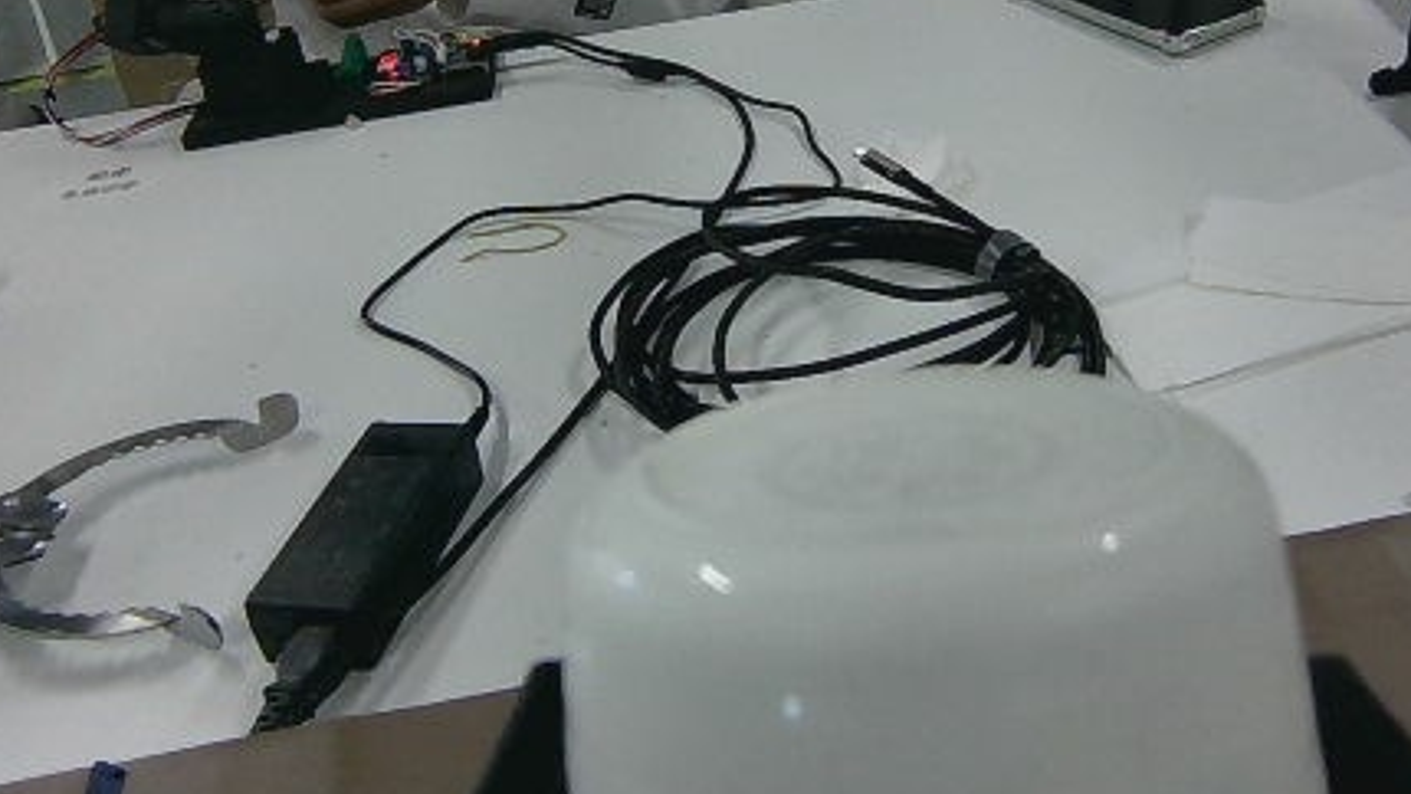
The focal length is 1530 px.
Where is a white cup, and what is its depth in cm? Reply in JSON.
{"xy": [949, 703], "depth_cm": 10.3}
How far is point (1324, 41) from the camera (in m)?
0.910
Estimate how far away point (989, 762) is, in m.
0.103
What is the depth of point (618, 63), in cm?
100.4
